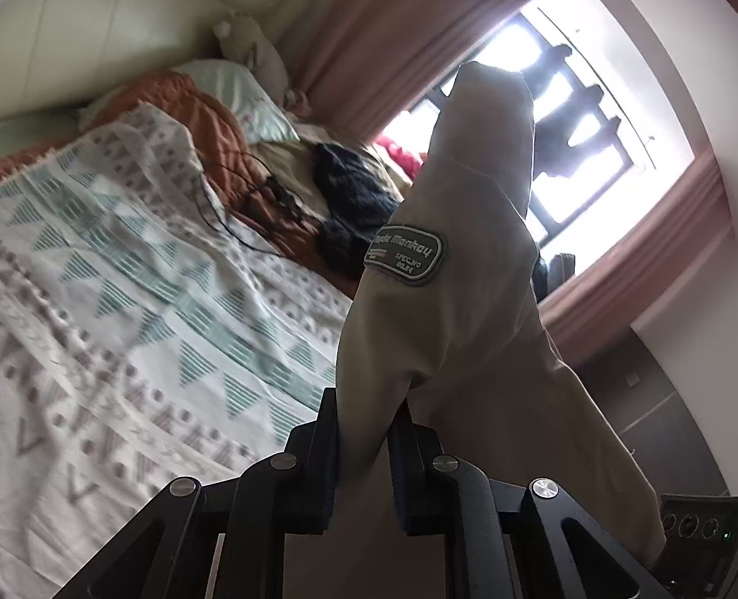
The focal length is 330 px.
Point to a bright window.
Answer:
[587,127]

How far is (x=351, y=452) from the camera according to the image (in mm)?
91

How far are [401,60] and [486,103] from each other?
1.41m

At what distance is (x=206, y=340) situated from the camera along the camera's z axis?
440mm

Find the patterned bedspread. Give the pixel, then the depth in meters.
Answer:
(89, 315), 0.312 meters

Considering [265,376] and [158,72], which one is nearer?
[265,376]

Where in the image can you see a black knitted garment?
[353,196]

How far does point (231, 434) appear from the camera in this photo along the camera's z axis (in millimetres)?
368

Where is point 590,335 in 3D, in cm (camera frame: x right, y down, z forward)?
(135.1, 20.7, 167.5)

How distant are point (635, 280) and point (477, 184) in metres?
2.06

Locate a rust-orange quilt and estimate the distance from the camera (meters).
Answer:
[209, 132], 0.620 meters

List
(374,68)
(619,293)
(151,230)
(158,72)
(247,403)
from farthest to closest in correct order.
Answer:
(619,293)
(374,68)
(158,72)
(151,230)
(247,403)

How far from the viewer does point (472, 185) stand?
0.330 feet

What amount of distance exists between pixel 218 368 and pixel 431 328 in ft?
1.34

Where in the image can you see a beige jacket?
(467, 315)

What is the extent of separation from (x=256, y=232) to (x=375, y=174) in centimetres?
65.6

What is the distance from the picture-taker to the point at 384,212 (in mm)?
1014

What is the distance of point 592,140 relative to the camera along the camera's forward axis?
1554mm

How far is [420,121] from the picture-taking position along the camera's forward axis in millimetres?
2114

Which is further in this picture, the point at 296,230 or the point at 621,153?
the point at 621,153

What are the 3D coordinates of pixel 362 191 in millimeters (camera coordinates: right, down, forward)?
(-19, -352, 1037)

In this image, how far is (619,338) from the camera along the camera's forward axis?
170.4 cm
